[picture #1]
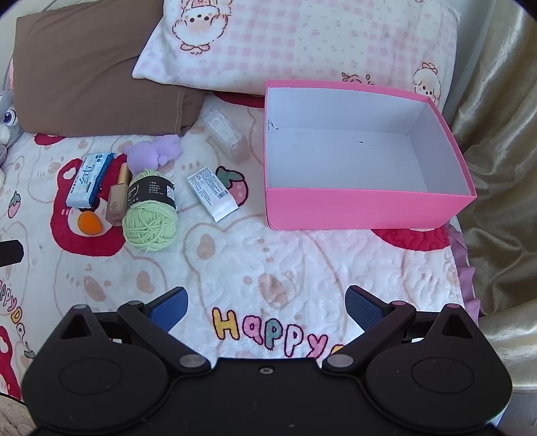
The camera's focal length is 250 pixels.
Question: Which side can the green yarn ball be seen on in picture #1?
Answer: left

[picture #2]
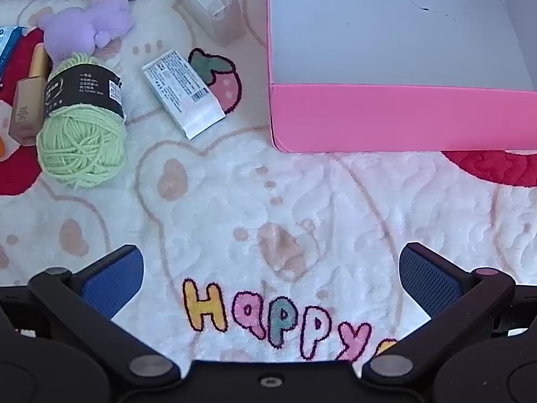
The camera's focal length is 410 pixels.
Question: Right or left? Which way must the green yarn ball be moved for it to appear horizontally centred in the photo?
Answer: right

